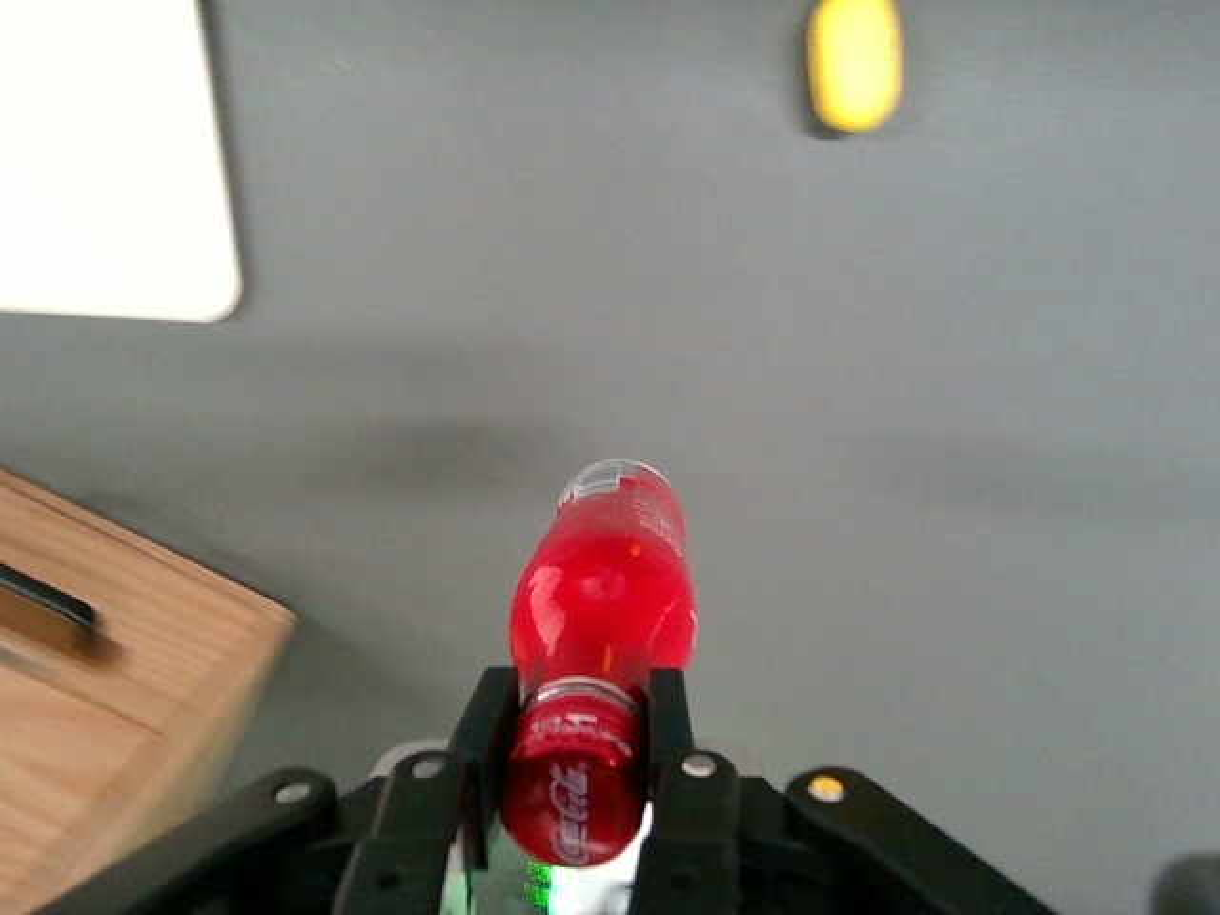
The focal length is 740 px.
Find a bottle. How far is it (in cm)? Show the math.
Pixel: (603, 601)
Opposite edges: (513, 659), (685, 666)
Apparent size = √((685 - 513)² + (666 - 659)²) = 172 px
Actual size ≈ 4.0 cm
Depth = focal length · actual size / apparent size = 740 · 4.0 / 172 = 17.2 cm
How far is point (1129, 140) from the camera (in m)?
0.487
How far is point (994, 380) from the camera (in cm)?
55.4
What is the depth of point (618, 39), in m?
0.467
